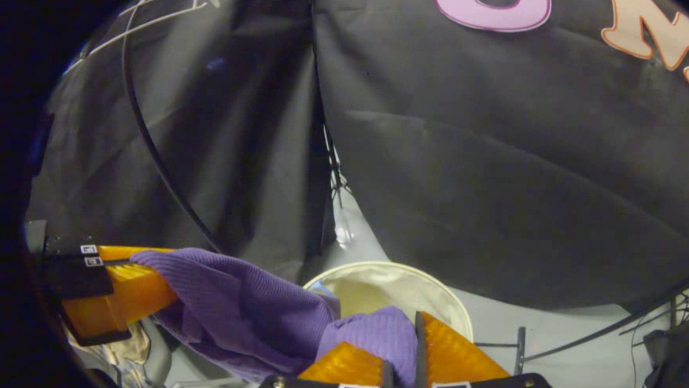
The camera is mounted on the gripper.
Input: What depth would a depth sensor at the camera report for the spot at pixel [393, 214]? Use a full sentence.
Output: The camera sees the spot at pixel [393, 214] at a depth of 80.9cm.
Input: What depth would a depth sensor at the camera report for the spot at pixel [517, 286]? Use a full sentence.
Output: The camera sees the spot at pixel [517, 286] at a depth of 60.7cm.
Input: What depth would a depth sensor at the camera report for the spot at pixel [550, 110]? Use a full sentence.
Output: The camera sees the spot at pixel [550, 110] at a depth of 34.7cm.
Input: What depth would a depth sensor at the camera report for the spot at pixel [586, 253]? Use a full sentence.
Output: The camera sees the spot at pixel [586, 253] at a depth of 40.1cm.
